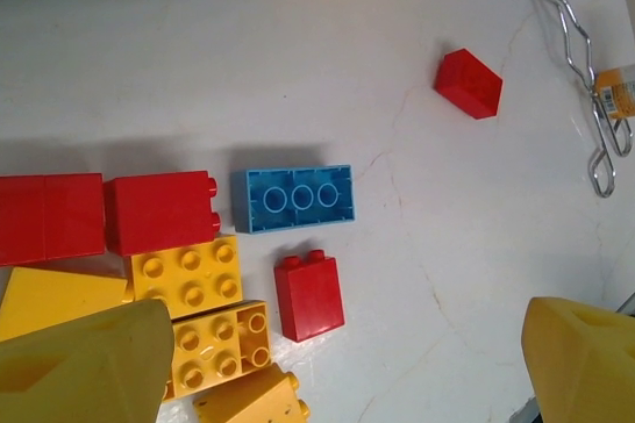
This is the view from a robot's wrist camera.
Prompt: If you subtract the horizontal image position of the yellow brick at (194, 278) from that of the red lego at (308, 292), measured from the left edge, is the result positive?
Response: yes

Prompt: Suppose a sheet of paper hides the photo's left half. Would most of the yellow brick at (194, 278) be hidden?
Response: yes

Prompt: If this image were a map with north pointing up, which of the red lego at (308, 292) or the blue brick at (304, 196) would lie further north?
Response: the blue brick

